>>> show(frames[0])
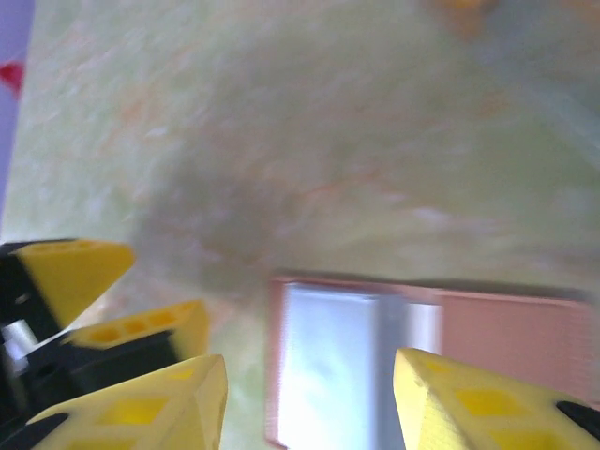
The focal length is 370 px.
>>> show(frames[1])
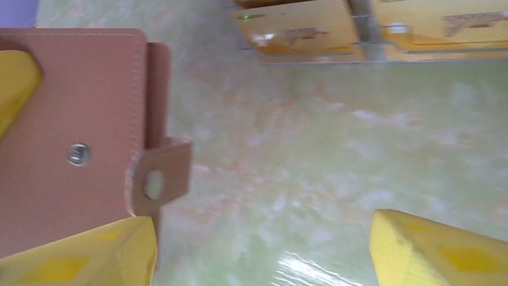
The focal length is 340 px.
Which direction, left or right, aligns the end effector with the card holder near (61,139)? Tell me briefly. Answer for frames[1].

Pretty sure it's left.

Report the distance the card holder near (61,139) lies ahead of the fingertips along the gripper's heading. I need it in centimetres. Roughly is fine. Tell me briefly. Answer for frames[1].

5 cm or so.

